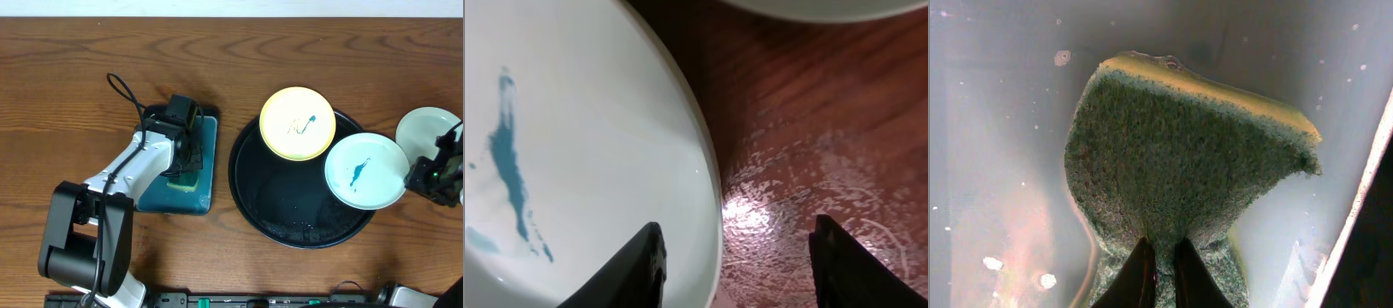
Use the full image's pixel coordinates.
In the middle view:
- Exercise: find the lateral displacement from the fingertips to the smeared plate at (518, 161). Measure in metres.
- 0.093 meters left
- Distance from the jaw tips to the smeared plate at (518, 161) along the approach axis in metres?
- around 0.066 meters
